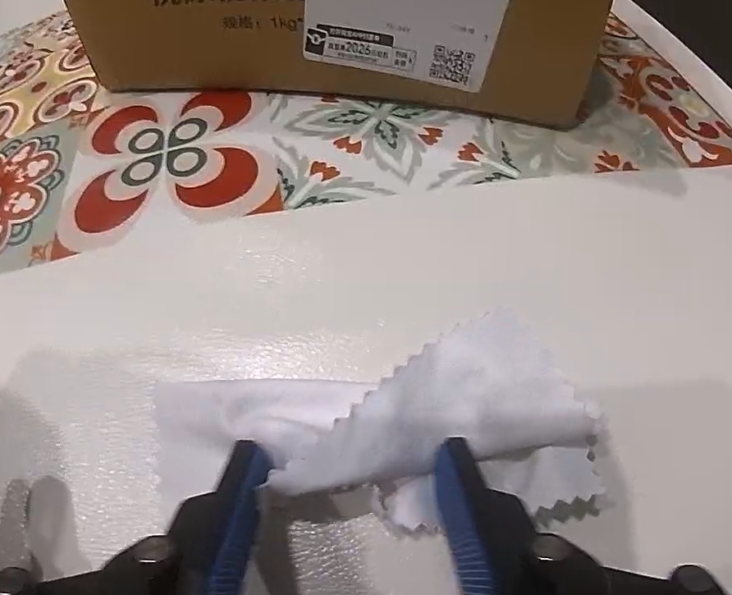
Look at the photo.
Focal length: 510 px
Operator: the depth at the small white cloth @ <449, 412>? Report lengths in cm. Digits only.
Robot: 12.0
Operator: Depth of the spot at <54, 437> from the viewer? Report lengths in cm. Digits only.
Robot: 12.5
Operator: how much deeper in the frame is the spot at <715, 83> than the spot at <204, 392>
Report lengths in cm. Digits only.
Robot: 10.2
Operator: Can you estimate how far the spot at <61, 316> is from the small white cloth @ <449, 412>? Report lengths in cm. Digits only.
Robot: 12.8
